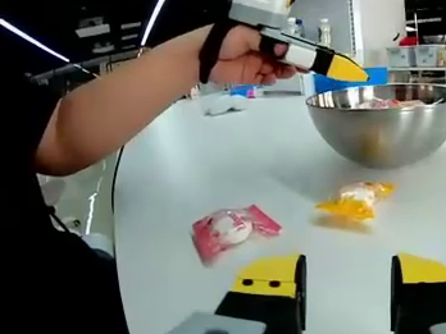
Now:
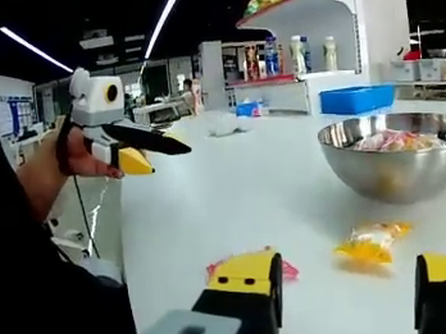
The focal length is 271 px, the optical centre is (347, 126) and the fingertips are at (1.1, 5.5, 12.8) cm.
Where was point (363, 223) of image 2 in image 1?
[348, 182]
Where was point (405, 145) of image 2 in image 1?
[391, 108]
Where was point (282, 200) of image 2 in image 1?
[271, 168]
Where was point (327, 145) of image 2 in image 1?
[313, 106]
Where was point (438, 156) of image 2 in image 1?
[422, 116]
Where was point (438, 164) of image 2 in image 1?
[422, 125]
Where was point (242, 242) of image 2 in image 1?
[228, 202]
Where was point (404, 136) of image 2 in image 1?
[390, 103]
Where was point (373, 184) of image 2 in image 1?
[358, 144]
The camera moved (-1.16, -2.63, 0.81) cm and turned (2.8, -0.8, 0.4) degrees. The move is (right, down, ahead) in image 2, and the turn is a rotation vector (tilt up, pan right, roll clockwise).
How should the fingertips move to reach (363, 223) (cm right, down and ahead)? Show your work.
Same point in image 1: (348, 182)
Lens distortion: too large to triangulate
Depth ≈ 28.6 cm
Right of the camera ≈ 1.8 cm
Down from the camera ≈ 10.7 cm
From the fingertips = (right, down, depth) - fingertips = (1.8, 10.7, 28.6) - (1.1, 5.5, 12.8) = (0.7, 5.2, 15.8) cm
Is that point where the fingertips would close? no
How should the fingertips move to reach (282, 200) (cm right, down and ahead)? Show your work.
Same point in image 1: (271, 168)
Lens distortion: too large to triangulate
Depth ≈ 35.7 cm
Right of the camera ≈ -9.0 cm
Down from the camera ≈ 10.2 cm
From the fingertips = (right, down, depth) - fingertips = (-9.0, 10.2, 35.7) - (1.1, 5.5, 12.8) = (-10.1, 4.7, 22.9) cm
Is that point where the fingertips would close? no
